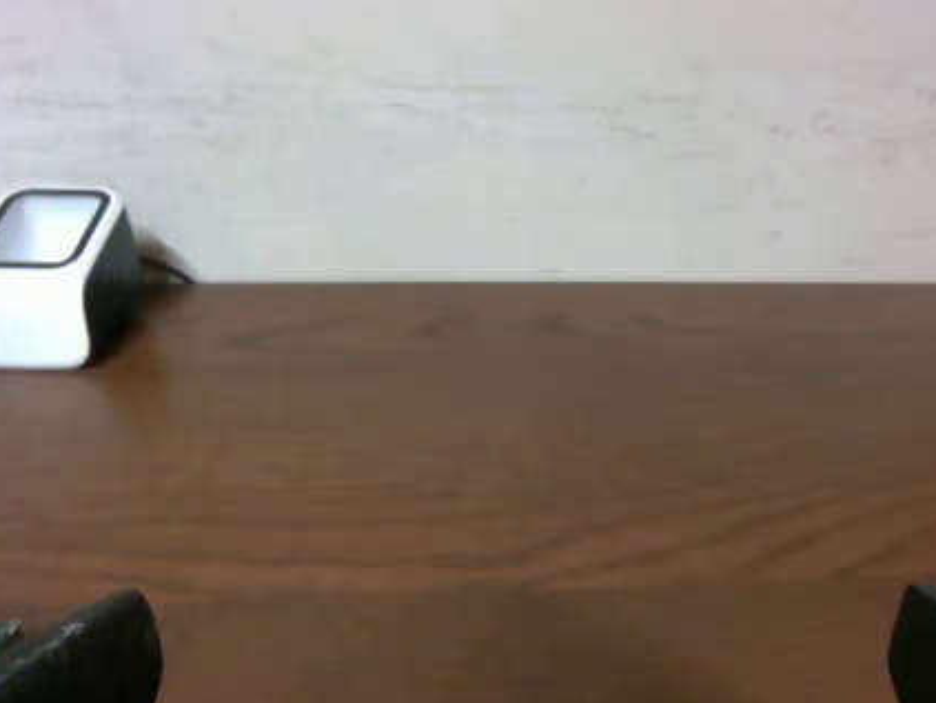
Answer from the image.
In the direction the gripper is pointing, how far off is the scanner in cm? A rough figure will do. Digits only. 34
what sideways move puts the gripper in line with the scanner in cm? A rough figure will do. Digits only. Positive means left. 29
